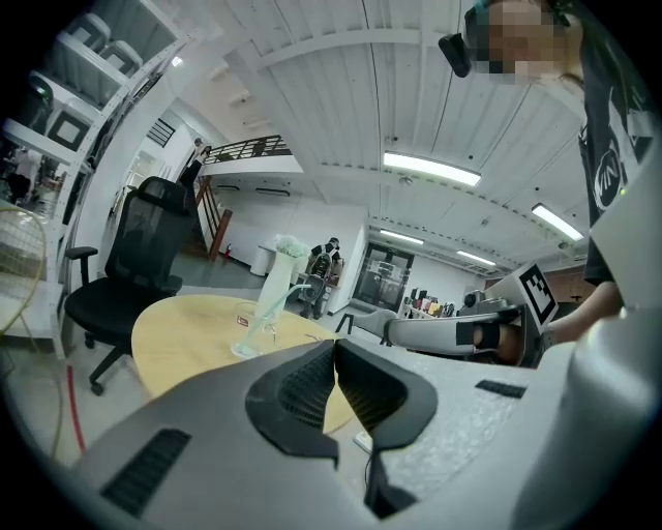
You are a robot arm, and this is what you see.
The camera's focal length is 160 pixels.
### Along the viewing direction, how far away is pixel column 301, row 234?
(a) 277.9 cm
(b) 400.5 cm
(b)

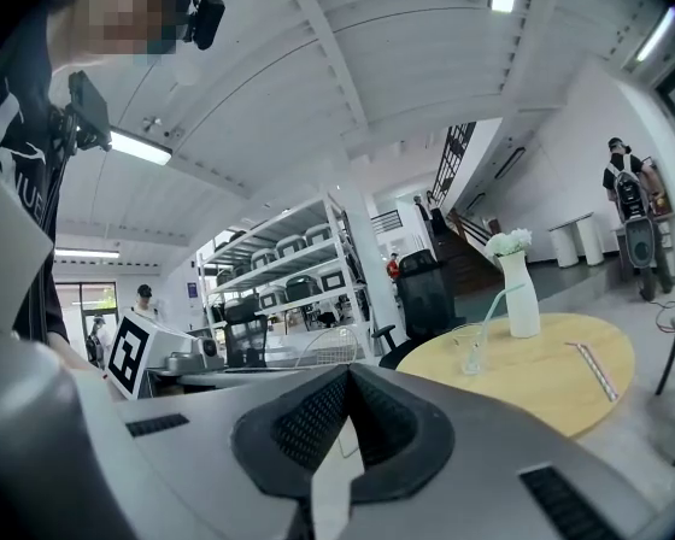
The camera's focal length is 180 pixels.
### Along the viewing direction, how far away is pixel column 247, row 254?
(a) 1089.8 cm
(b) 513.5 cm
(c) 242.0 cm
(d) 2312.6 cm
(c)

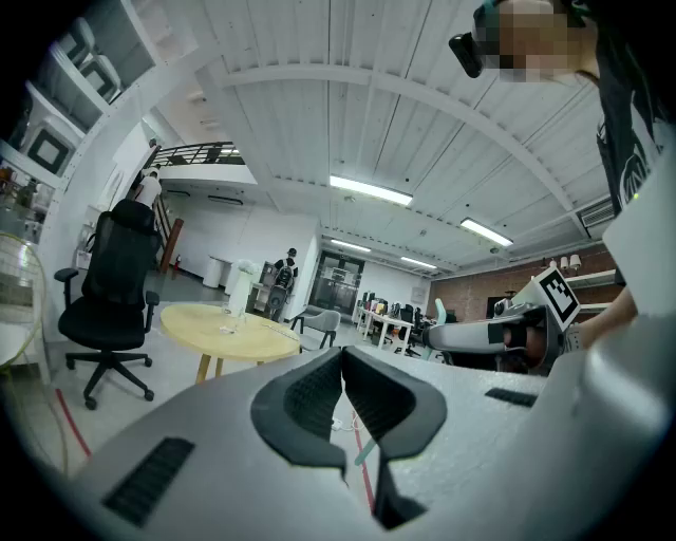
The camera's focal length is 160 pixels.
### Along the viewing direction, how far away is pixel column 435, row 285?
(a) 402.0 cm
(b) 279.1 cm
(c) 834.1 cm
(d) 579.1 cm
(d)

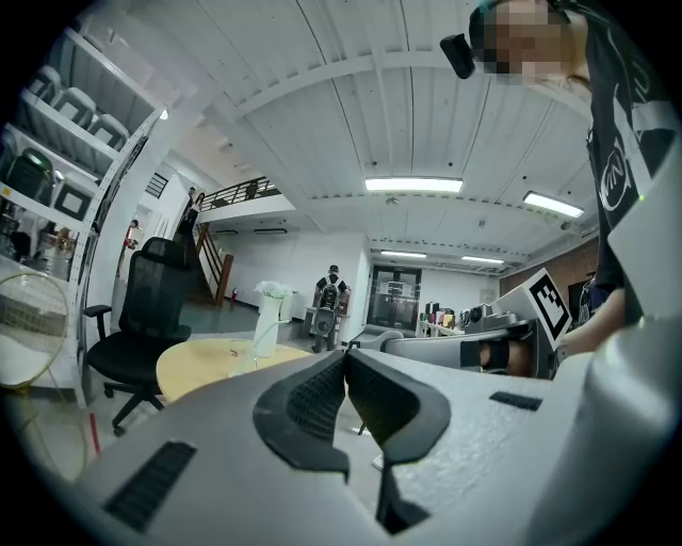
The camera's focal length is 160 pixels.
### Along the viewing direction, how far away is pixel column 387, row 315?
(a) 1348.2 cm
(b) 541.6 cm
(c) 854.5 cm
(b)

